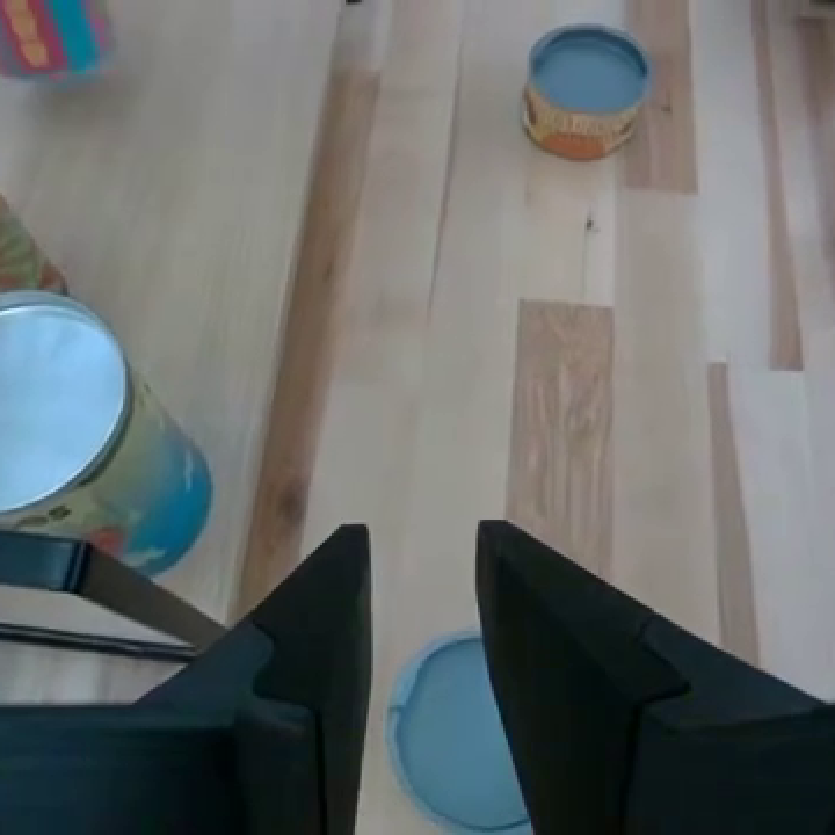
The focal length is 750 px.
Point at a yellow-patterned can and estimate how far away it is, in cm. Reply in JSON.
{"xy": [590, 61], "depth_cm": 39.7}
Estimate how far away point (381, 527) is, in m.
0.334
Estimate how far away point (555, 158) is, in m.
0.410
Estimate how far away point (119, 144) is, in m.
0.374
